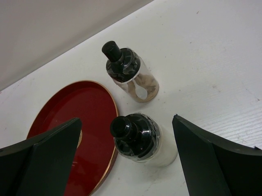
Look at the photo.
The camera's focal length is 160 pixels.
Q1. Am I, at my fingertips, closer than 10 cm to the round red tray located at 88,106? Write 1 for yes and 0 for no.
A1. 0

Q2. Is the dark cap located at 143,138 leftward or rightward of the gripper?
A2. right

